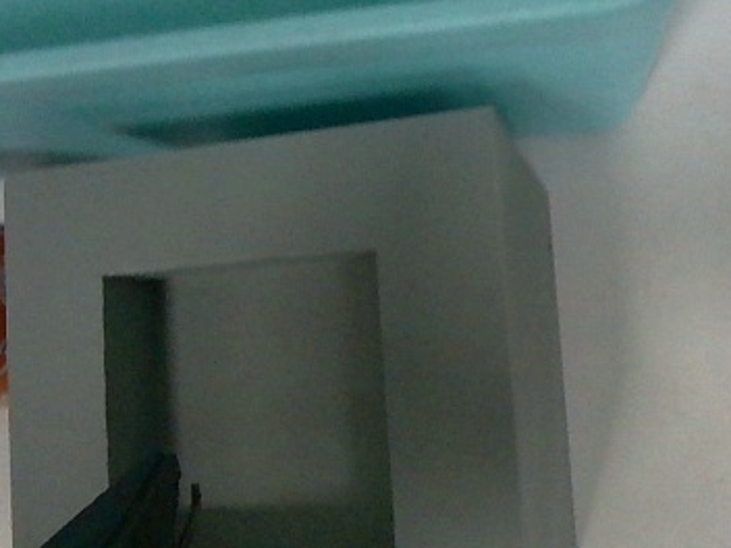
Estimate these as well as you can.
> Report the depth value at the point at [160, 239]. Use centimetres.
That's 14.8 cm.
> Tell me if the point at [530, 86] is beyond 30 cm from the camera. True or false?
false
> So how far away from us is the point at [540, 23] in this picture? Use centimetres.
The point at [540, 23] sits about 11.0 cm away.
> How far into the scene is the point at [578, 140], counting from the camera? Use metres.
Looks like 0.205 m.
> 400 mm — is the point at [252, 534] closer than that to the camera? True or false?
true
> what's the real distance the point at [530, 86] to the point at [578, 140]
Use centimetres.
roughly 6.4 cm
